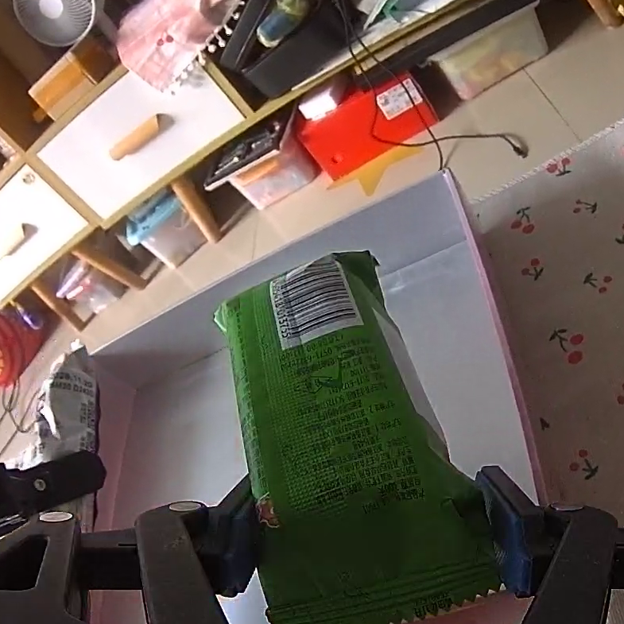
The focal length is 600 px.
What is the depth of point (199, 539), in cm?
9.2
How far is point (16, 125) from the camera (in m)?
0.91
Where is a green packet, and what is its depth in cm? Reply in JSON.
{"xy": [376, 532], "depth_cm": 10.7}
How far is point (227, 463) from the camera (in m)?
0.29
